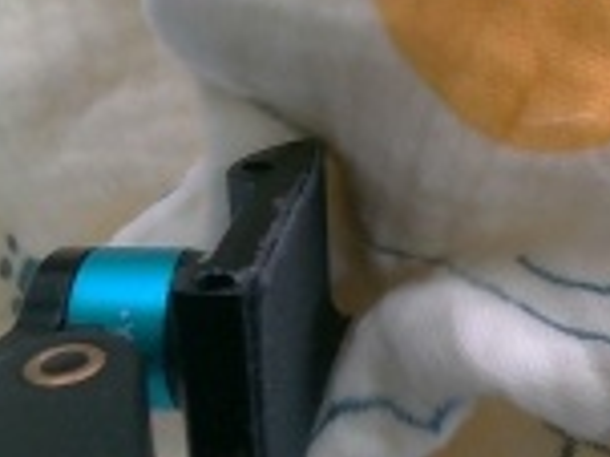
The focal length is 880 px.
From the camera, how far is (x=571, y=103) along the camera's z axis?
74mm

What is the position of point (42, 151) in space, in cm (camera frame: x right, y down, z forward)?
(-3.9, -1.2, 13.8)

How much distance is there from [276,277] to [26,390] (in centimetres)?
2.1

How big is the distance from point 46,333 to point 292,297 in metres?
0.02

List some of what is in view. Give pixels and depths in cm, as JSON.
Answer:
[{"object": "cloth", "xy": [466, 90], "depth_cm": 7.7}]

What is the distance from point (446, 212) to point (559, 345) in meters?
0.02

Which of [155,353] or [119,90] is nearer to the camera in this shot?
[155,353]

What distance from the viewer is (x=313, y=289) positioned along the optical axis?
0.289 feet

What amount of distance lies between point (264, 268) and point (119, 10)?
74 mm

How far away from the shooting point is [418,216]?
8.6 cm

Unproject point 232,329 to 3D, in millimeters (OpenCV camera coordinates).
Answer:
(-6, 8, 73)

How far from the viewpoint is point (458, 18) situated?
0.251 ft

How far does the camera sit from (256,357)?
0.07 metres

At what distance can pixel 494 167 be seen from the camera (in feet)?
0.26

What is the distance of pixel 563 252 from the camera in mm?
78

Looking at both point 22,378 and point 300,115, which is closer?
point 22,378

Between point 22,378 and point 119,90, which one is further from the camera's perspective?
point 119,90

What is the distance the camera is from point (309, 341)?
0.09 meters
